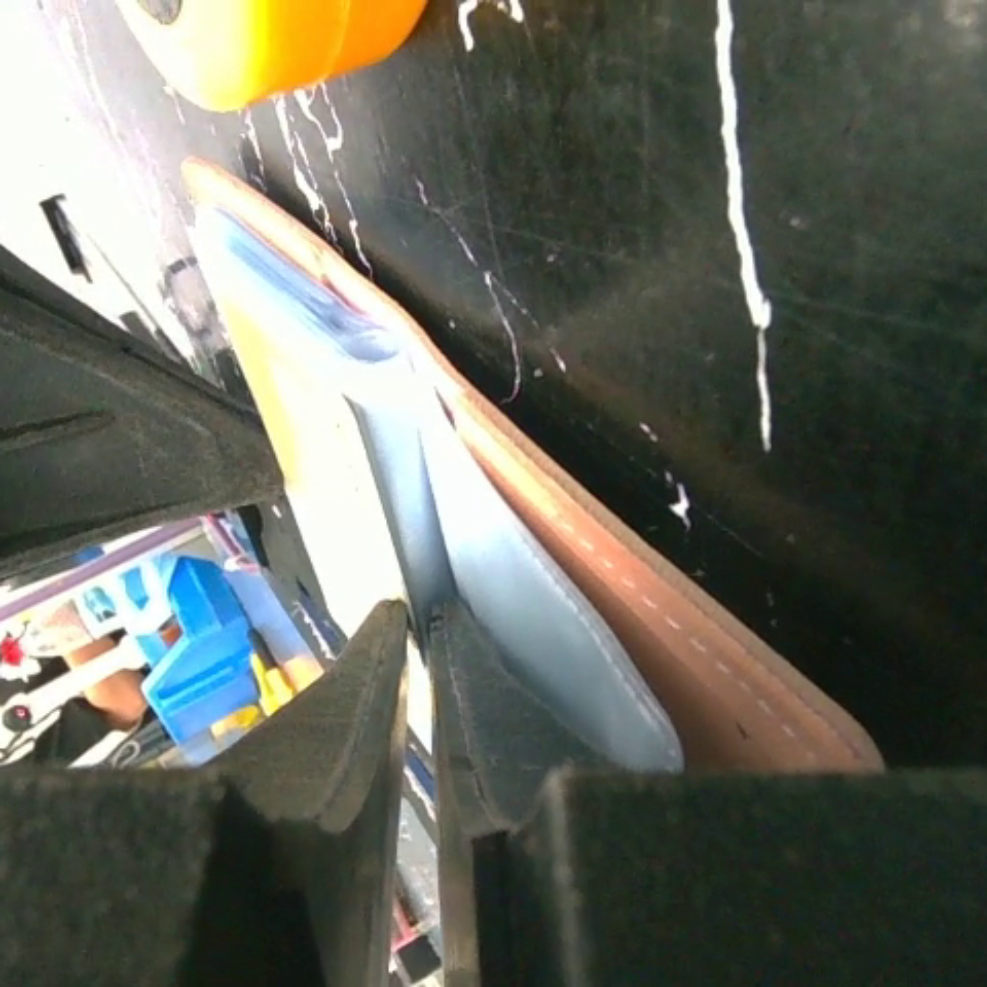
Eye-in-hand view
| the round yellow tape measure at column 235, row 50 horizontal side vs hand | Left. |
